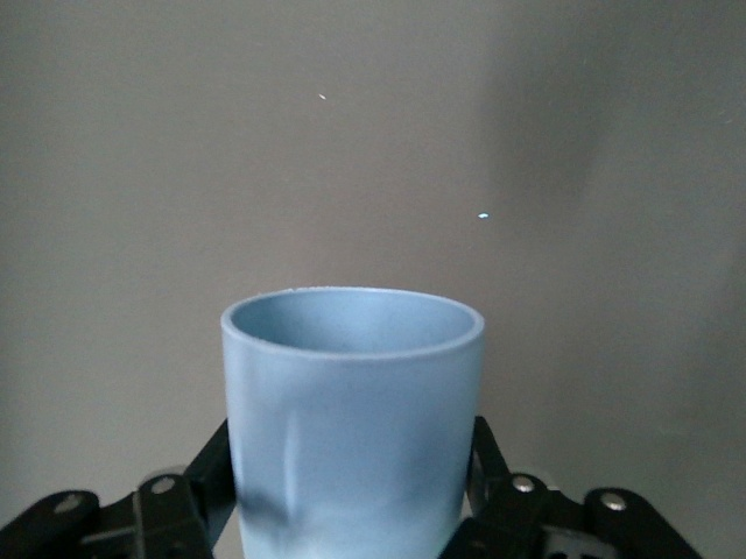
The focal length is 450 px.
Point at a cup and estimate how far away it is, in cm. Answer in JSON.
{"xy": [353, 381], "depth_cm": 9.7}
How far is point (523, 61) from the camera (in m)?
0.336
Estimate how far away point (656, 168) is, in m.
0.350
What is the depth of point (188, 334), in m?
0.432
